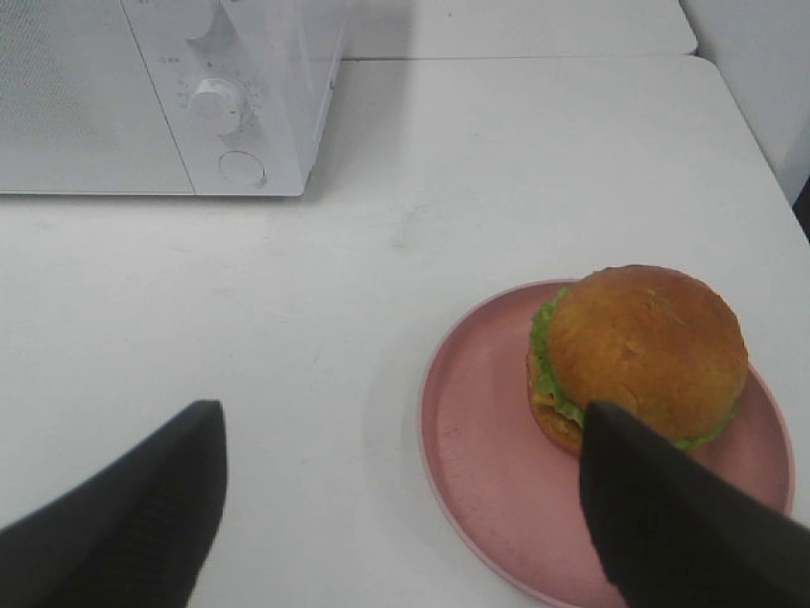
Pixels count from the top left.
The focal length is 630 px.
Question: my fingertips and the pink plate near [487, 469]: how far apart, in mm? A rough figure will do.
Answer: 274 mm

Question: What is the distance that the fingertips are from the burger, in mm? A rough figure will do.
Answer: 228 mm

